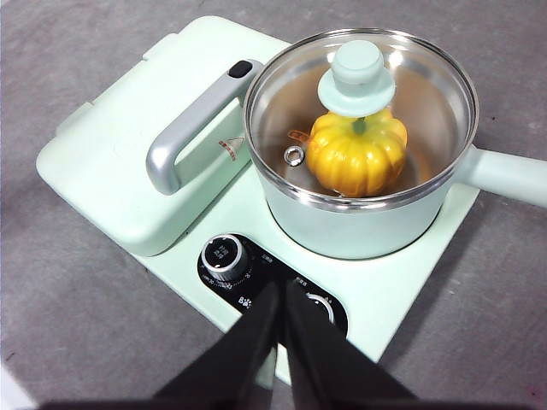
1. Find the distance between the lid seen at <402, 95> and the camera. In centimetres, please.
The camera is 30.1 centimetres from the lid seen at <402, 95>.
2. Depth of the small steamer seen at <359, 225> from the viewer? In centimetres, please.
The camera is 25.4 centimetres from the small steamer seen at <359, 225>.
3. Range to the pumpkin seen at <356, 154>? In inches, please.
Depth: 11.6 inches.
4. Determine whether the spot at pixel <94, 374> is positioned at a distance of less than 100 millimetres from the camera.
no
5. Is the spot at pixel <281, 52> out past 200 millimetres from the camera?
yes
